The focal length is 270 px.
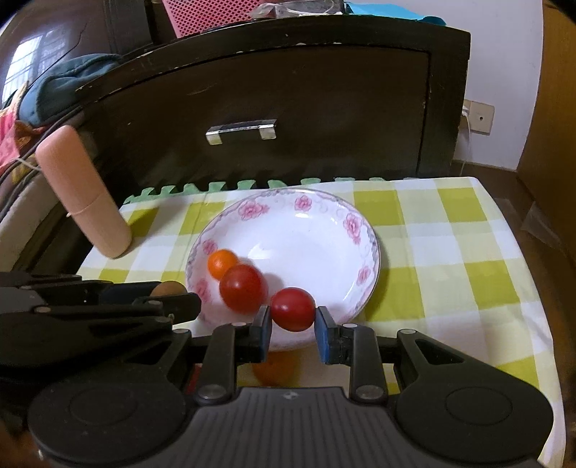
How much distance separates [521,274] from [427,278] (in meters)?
0.121

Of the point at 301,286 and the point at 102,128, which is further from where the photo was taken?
the point at 102,128

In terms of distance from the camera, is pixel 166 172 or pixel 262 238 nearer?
pixel 262 238

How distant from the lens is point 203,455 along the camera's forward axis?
0.118ft

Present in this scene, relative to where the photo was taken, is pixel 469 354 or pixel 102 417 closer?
pixel 102 417

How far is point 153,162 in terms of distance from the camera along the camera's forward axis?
373 mm

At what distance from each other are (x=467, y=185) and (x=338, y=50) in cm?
23.6

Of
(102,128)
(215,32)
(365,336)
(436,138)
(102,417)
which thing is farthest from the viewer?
(102,128)

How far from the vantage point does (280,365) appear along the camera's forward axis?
194 mm

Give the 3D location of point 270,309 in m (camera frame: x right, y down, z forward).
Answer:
(-0.011, 0.033, 0.145)

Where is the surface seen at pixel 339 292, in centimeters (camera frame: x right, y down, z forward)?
(4.4, 3.8, 23.8)

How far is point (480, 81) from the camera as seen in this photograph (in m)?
0.479

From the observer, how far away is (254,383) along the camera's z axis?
205 mm

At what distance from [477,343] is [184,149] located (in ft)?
1.406

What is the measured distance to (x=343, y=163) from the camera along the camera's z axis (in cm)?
33.7

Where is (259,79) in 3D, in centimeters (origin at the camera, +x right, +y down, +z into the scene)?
(-3.7, -19.7, 26.4)

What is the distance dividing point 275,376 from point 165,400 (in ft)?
0.508

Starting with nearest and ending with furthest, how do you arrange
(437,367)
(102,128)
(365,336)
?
(437,367)
(365,336)
(102,128)

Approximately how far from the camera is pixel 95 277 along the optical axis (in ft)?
0.985

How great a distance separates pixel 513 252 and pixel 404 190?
0.161 metres

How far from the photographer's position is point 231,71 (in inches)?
10.18

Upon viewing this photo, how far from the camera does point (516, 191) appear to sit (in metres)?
0.644

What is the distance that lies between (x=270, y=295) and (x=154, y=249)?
17.8 centimetres
